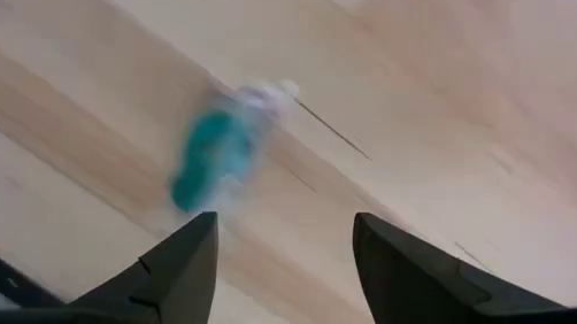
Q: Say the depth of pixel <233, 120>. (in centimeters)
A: About 14.2 centimeters.
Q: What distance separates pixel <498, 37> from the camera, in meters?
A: About 0.129 meters from the camera.
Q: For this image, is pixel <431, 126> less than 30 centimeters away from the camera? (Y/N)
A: Y
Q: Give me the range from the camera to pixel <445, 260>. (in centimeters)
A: The depth is 7.7 centimeters.
